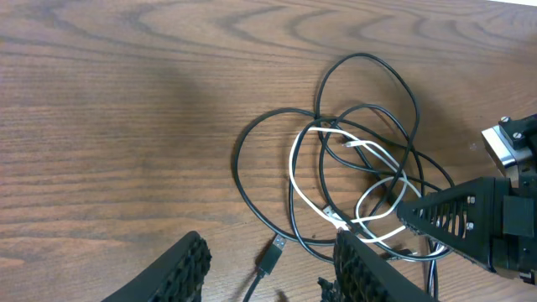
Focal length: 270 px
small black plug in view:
True
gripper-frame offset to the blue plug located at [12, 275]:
Blue plug not visible
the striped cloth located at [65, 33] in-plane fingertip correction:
Not in this picture
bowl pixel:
Bowl not found
